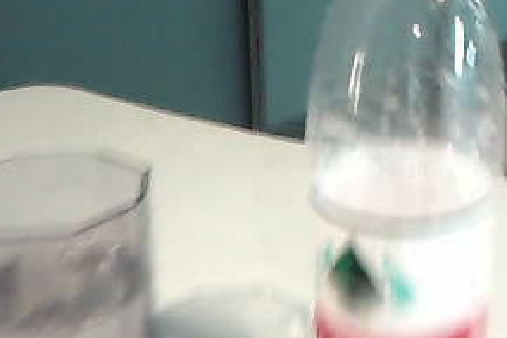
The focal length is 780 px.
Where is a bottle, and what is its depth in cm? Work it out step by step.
Pixel: (407, 88)
Edges: (311, 154), (502, 154)
Apparent span = 502 - 311 = 191 px
Physical span ~ 5.7 cm
Distance from the camera = focal length * physical span / apparent span = 780 * 5.7 / 191 = 23.3 cm
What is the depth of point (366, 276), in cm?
23.4
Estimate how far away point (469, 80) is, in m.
0.220
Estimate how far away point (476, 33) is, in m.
0.222
